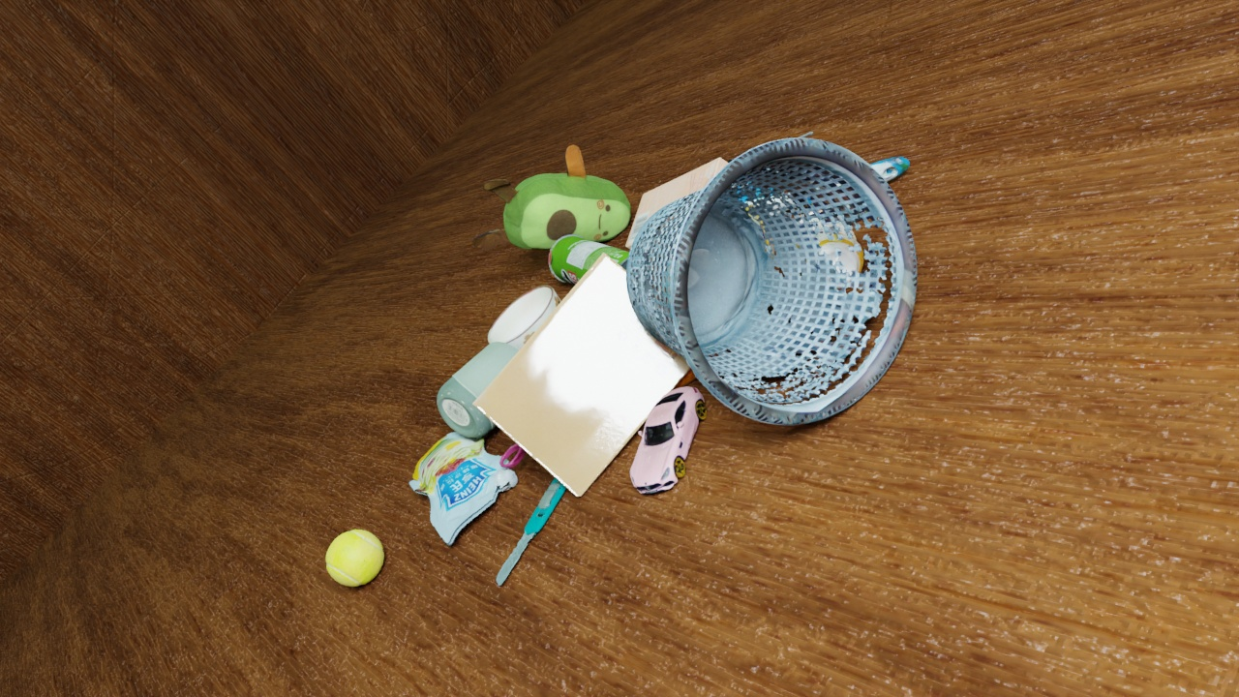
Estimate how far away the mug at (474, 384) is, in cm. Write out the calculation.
Endpoints: (495, 342), (465, 437)
Physical size: about 12.3 cm
Size in pixels = sqrt((495 - 465)^2 + (437 - 342)^2) = 100 px
Focal length: about 890 px
Distance = focal length * physical size / size in pixels = 890 * 12.3 / 100 = 109.5 cm
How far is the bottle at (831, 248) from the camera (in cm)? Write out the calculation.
Endpoints: (838, 217), (838, 273)
Physical size: about 5.6 cm
Size in pixels = 273 - 217 = 56 px
Distance = focal length * physical size / size in pixels = 890 * 5.6 / 56 = 89.0 cm
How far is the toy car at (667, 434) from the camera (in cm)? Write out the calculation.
Endpoints: (687, 386), (648, 494)
Physical size: about 10.9 cm
Size in pixels = sqrt((687 - 648)^2 + (494 - 386)^2) = 115 px
Distance = focal length * physical size / size in pixels = 890 * 10.9 / 115 = 84.4 cm
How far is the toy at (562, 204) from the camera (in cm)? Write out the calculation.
Endpoints: (474, 239), (629, 220)
Physical size: about 23.2 cm
Size in pixels = sqrt((629 - 474)^2 + (239 - 220)^2) = 156 px
Distance = focal length * physical size / size in pixels = 890 * 23.2 / 156 = 132.4 cm
